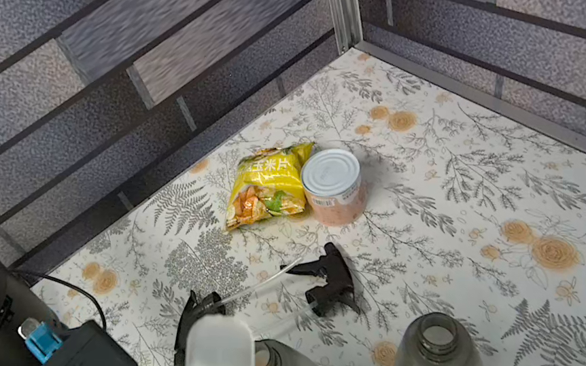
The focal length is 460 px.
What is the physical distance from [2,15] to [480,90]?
67.8 centimetres

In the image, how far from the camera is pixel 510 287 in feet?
1.713

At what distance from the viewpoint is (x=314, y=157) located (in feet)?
2.019

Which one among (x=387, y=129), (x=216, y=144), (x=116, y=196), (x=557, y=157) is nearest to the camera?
(x=557, y=157)

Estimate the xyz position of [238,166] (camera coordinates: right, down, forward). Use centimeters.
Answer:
(-8.6, -2.3, 68.6)

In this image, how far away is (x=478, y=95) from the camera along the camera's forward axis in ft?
2.348

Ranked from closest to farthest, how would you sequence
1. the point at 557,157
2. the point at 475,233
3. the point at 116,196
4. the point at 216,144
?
the point at 475,233 < the point at 557,157 < the point at 116,196 < the point at 216,144

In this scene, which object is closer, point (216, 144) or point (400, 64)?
point (400, 64)

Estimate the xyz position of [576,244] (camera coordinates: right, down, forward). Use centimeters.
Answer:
(28.9, 6.1, 53.8)

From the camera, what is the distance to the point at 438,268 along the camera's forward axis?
1.808 feet

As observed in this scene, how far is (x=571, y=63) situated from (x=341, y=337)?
1.341ft

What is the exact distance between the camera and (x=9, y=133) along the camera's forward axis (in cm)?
59.7

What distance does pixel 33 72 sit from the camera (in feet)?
1.906

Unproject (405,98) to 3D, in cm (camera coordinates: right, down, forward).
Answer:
(16.2, -11.8, 73.9)

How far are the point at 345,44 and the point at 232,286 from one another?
0.520 meters

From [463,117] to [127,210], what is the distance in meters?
0.555

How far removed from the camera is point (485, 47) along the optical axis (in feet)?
2.283

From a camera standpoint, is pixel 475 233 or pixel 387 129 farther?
pixel 387 129

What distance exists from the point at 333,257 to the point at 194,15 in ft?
1.326

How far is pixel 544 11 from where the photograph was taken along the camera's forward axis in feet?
1.974

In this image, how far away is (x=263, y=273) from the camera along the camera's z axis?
0.593 m

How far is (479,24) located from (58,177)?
0.648 metres

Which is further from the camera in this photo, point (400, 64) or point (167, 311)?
point (400, 64)
